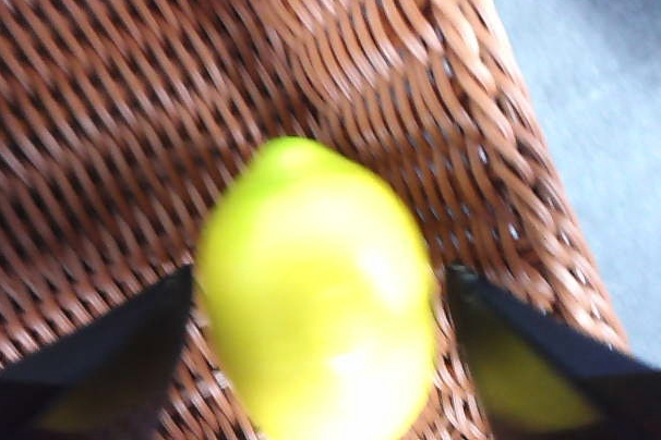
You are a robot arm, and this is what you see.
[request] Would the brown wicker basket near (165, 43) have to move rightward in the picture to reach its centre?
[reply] yes
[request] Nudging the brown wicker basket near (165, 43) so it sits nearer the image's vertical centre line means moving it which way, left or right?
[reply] right
